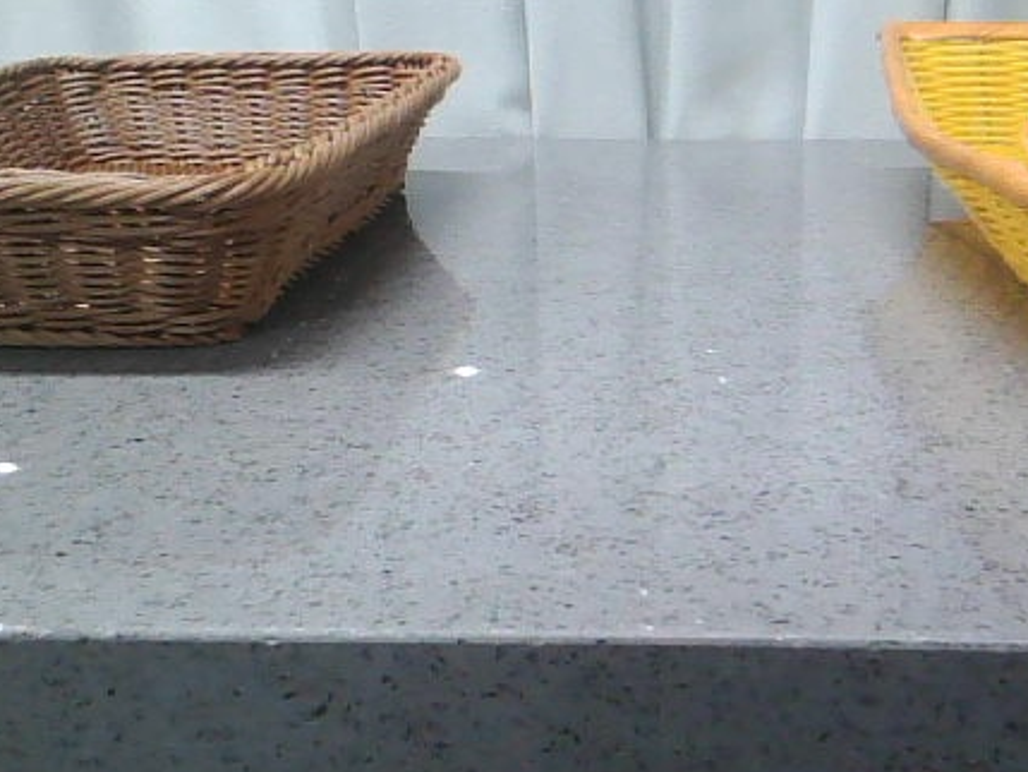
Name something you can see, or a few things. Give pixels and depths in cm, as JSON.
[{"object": "white curtain", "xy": [559, 17], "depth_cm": 79.8}, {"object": "brown wicker basket", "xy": [121, 200], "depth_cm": 35.9}]
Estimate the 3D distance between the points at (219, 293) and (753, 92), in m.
0.525
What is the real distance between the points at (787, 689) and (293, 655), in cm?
10.6
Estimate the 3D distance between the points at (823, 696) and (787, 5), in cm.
67.9
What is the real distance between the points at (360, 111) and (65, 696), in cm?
48.3
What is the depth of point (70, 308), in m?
0.400
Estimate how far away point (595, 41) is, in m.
0.804
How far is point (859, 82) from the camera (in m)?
0.815
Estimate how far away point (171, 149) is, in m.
0.671
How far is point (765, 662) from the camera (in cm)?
25.1
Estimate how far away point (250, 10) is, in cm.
82.7
